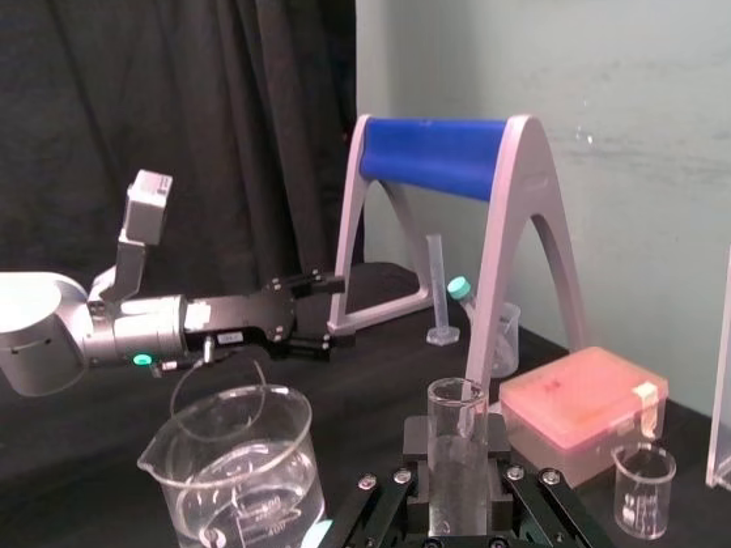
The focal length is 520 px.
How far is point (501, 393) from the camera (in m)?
0.441
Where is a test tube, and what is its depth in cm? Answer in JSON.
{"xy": [460, 458], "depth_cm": 14.5}
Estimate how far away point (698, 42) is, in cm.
64.5
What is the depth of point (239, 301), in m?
0.475
